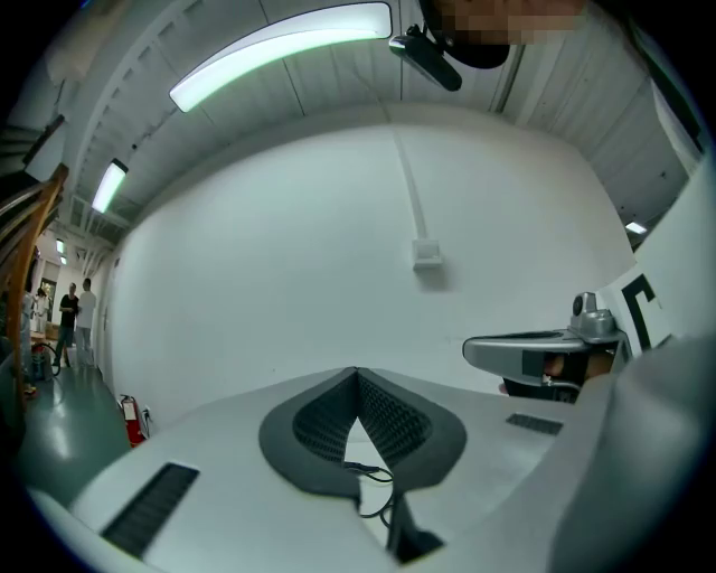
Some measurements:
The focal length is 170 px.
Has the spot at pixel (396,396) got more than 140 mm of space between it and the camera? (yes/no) no
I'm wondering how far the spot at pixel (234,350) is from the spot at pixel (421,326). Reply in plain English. The distance is about 670 mm.
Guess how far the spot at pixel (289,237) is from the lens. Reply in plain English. About 612 mm from the camera.
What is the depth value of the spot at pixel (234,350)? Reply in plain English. Close to 533 mm.
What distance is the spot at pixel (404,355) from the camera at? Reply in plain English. Approximately 463 mm.
